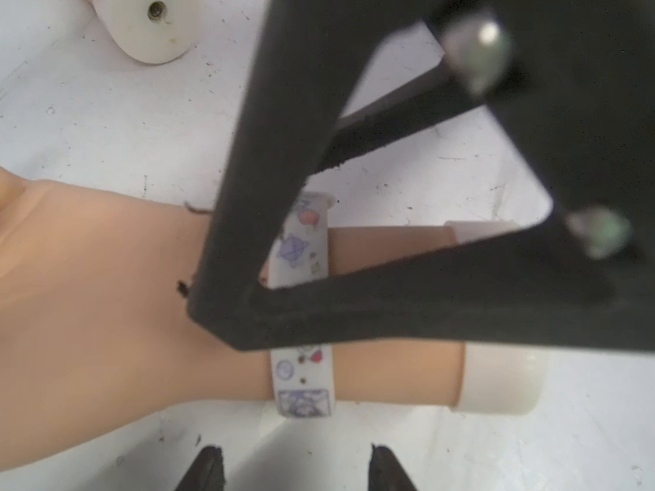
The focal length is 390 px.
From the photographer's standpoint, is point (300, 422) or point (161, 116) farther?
point (161, 116)

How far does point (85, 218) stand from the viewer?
0.396ft

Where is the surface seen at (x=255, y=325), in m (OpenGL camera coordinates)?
(-0.014, -0.014, -0.072)

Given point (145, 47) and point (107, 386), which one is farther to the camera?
point (145, 47)

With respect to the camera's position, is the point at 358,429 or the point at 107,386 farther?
the point at 358,429

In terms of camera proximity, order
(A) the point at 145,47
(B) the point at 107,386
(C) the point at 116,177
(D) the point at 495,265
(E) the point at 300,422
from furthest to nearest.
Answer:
(A) the point at 145,47 > (C) the point at 116,177 > (E) the point at 300,422 > (B) the point at 107,386 > (D) the point at 495,265

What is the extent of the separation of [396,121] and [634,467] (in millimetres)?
135

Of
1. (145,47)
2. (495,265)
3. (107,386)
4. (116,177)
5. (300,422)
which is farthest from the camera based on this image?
(145,47)

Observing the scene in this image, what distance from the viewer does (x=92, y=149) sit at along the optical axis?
0.573 feet

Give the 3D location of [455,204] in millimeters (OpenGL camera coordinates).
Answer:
(57, 17, -182)

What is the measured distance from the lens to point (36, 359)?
0.316ft

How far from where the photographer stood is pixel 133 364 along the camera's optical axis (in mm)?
98

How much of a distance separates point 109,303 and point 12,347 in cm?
2.6

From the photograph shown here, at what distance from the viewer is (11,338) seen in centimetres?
10.0

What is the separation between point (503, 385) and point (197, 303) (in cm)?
7.2

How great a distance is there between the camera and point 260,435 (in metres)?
0.130

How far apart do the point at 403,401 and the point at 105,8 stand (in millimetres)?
196

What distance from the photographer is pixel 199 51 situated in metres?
0.212

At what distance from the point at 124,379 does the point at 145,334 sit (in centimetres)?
1.2

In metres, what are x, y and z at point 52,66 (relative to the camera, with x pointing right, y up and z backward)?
(-0.144, 0.088, -0.196)

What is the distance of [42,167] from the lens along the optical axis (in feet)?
0.550

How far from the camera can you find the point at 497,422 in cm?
14.1

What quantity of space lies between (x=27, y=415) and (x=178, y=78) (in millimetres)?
164
